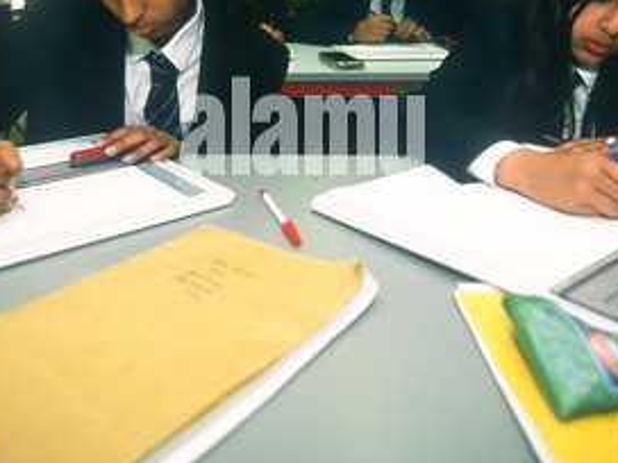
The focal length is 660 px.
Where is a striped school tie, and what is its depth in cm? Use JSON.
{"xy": [162, 96], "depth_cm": 93.5}
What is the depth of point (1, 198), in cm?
54.8
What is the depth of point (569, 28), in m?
0.898
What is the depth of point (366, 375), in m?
0.401
